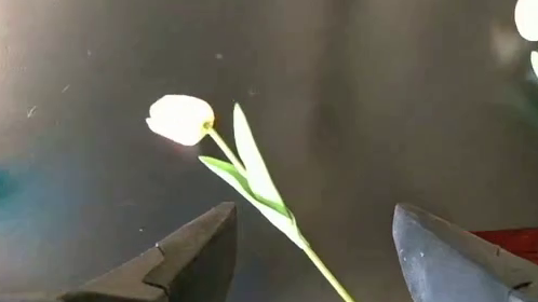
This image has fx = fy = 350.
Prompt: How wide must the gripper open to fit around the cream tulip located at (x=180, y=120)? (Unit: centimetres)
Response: Probably around 4.9 cm.

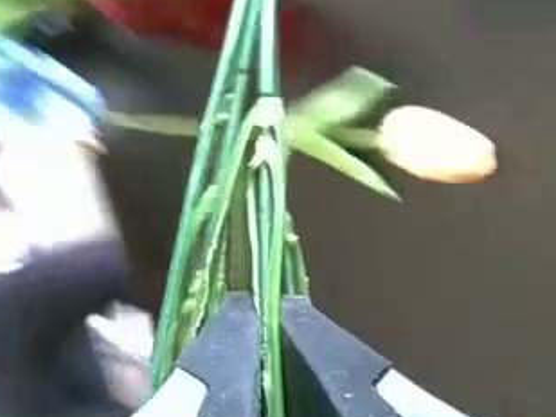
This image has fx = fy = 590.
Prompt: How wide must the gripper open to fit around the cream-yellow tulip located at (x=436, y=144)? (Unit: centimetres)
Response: Probably around 3.9 cm.

